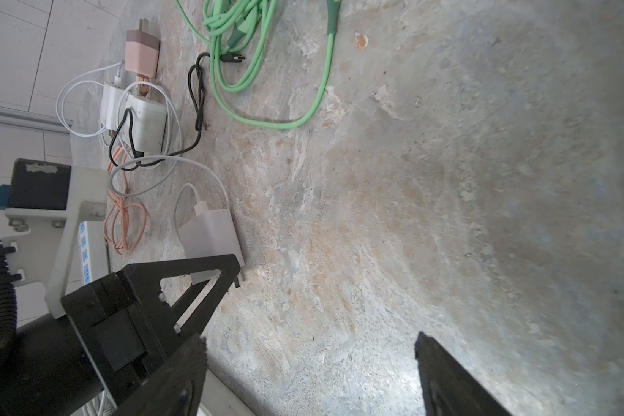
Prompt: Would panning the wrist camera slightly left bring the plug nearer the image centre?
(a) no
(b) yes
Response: b

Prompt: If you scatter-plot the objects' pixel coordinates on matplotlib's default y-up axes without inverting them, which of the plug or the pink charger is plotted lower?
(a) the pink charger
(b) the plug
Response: a

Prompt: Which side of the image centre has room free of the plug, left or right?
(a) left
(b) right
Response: b

